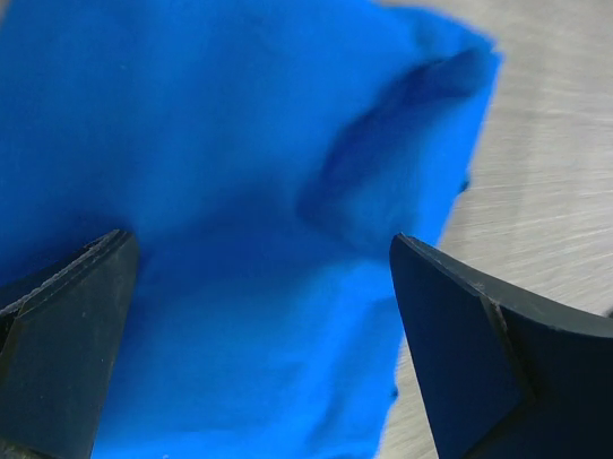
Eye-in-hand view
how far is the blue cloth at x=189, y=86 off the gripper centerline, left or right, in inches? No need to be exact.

1 in to the left

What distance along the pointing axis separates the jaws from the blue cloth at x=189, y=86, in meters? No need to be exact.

0.04 m

